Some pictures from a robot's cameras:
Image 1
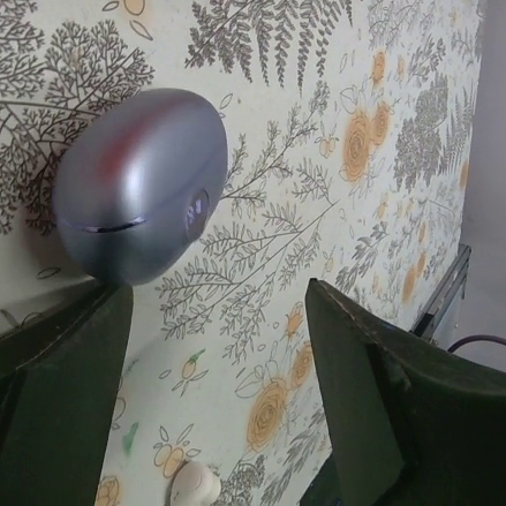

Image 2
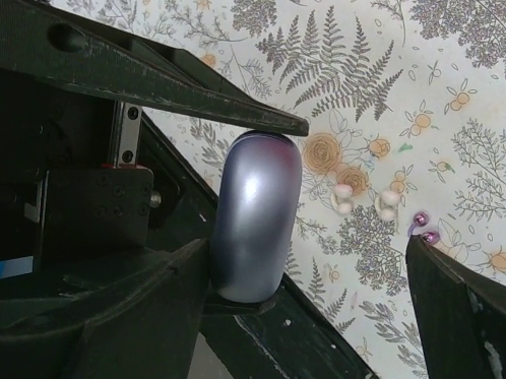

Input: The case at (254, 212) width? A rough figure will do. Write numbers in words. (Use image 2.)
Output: Three centimetres.
